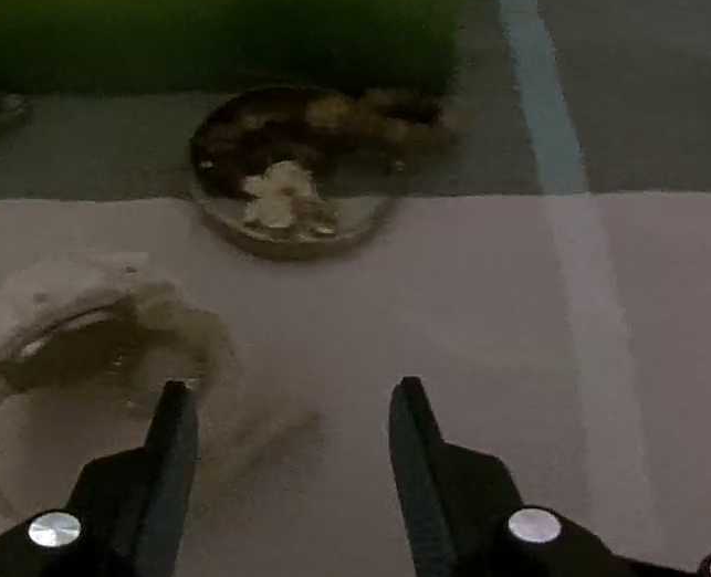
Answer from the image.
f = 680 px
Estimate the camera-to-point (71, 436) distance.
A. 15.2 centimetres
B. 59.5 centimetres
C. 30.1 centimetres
A
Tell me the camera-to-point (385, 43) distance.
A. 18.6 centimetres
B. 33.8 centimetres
A
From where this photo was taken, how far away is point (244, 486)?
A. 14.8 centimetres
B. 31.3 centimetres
A
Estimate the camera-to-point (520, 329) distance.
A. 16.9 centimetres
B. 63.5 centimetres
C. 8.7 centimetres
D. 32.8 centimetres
A
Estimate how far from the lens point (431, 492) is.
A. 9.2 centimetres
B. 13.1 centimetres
A
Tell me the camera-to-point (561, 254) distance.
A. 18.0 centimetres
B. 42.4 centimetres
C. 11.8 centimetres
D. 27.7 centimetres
A
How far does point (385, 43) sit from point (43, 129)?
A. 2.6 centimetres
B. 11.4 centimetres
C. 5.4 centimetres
B
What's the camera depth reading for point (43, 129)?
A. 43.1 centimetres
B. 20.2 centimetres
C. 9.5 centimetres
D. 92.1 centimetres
B
